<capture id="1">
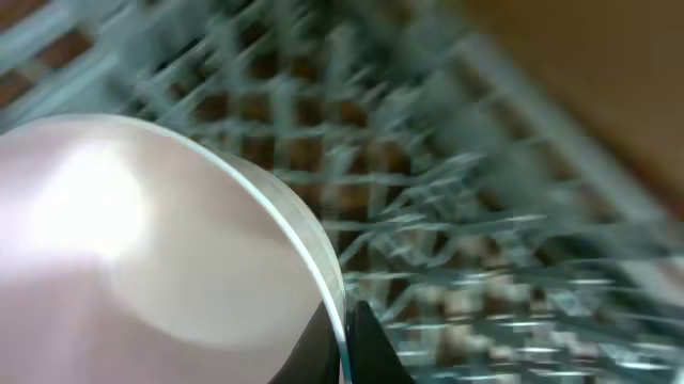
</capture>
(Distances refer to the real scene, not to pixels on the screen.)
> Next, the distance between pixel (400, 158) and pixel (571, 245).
15.6 centimeters
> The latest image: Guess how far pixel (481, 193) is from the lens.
28.0 centimeters
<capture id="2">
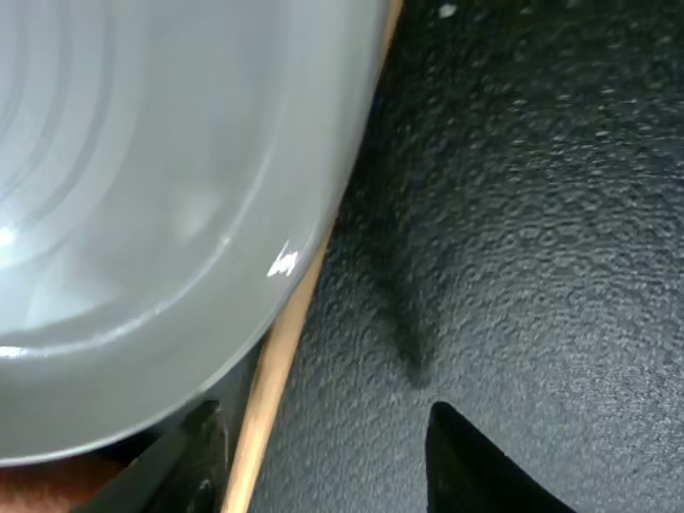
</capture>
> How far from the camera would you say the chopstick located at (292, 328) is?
10.0 centimeters
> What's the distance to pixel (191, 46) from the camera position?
7.4 centimeters
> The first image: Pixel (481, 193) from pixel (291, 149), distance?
15.6 centimeters
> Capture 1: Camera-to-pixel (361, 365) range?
6.0 centimeters
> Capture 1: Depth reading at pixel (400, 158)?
27.6 centimeters
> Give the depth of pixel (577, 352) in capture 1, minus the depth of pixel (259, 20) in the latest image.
20.0 centimeters
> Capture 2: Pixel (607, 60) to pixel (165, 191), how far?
8.0 centimeters
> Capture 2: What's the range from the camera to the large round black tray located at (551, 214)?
8.8 centimeters
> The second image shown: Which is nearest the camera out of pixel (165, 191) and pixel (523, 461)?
pixel (165, 191)
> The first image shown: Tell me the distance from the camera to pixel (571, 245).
27.9 centimeters
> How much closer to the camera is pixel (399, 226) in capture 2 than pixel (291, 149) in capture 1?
17.7 centimeters
